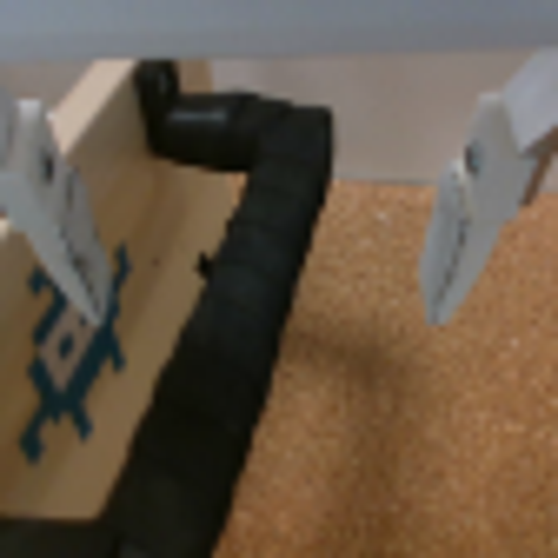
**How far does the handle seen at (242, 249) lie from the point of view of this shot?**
~218 millimeters

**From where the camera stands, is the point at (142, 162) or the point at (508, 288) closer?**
the point at (142, 162)

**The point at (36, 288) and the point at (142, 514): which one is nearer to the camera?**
the point at (142, 514)

